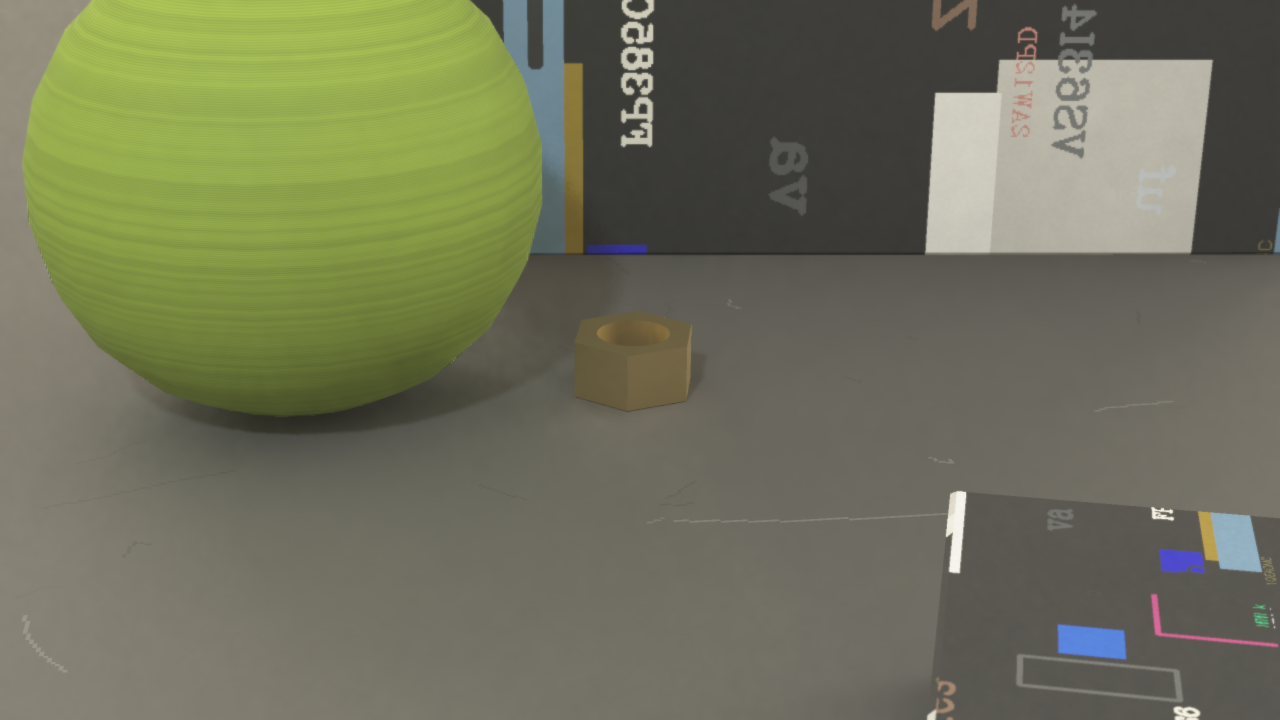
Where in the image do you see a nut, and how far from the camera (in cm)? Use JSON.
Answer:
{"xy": [632, 361], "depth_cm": 34.1}

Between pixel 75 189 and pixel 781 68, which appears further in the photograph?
pixel 781 68

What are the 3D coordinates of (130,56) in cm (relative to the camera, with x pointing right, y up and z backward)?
(-7.6, 4.5, -30.4)

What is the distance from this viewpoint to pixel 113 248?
305mm

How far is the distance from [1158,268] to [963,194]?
0.139 ft

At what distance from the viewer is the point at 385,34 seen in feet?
1.008

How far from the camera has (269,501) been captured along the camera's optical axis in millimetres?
311

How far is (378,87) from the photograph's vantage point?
0.993 ft

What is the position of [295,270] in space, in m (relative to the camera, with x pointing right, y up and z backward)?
(-0.051, 0.013, -0.301)

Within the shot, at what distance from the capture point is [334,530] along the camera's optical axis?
30.2 centimetres

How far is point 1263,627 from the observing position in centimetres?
22.1

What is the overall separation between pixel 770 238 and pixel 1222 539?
0.624 feet

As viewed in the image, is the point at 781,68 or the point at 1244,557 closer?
the point at 1244,557

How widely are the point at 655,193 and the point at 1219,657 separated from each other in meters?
0.220

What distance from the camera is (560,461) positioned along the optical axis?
0.325 metres

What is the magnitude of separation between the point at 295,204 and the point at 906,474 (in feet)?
0.341

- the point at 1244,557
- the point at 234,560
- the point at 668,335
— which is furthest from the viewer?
the point at 668,335

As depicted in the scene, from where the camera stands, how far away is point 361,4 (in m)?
0.308
